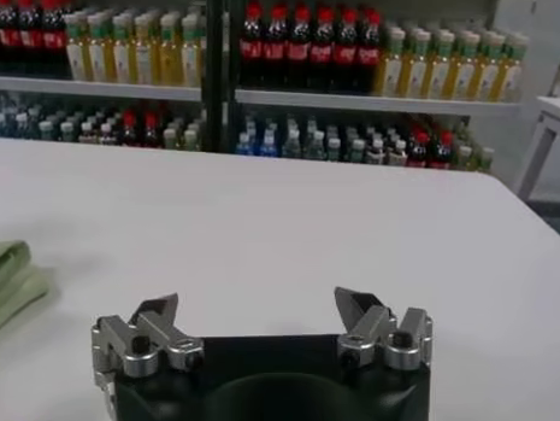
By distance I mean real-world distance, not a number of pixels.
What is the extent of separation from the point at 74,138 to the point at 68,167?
911 millimetres

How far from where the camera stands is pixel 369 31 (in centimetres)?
120.0

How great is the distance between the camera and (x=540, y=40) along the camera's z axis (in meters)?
1.209

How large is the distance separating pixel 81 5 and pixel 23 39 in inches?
9.52

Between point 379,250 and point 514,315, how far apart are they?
5.07 inches

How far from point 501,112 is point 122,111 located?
1276mm

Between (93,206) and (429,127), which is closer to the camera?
(93,206)

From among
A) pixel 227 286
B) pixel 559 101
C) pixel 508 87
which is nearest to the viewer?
pixel 227 286

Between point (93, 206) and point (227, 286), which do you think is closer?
point (227, 286)

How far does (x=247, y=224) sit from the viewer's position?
1.459 ft

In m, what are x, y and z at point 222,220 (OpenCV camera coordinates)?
(-0.066, 0.011, 0.450)

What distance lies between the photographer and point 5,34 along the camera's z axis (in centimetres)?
116.2

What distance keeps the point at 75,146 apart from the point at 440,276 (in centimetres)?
53.4

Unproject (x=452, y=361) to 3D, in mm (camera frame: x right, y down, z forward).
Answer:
(128, 113, 307)

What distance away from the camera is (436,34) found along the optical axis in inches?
48.01

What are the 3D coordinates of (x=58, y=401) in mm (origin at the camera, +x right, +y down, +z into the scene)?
(-144, 123, 246)

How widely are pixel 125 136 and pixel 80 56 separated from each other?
10.93 inches

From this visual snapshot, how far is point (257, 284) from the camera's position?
361 millimetres

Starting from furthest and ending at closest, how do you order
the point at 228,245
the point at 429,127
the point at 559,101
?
the point at 429,127, the point at 559,101, the point at 228,245

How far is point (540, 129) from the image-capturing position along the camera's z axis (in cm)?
114.6

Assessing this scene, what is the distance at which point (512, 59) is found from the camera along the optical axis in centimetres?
122.9

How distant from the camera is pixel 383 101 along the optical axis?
4.100 ft

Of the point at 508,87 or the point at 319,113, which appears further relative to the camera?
the point at 319,113
